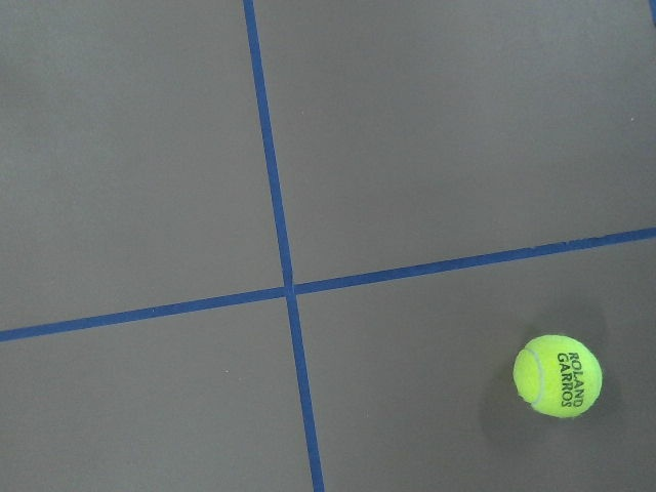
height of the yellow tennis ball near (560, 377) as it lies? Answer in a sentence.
I'd say 2.6 in.

